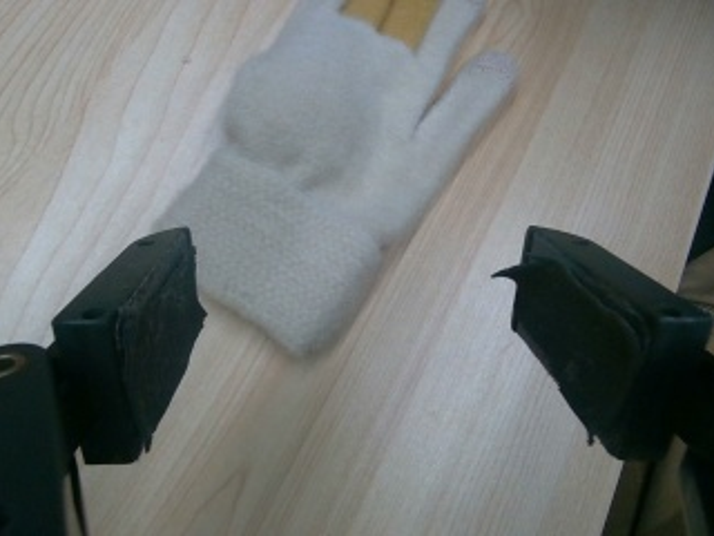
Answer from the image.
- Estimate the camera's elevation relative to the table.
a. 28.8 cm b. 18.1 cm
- b
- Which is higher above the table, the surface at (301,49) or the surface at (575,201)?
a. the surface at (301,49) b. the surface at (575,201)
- a
